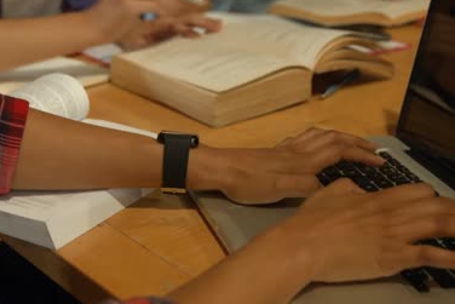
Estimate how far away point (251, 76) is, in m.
1.295
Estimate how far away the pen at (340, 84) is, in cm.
134.3
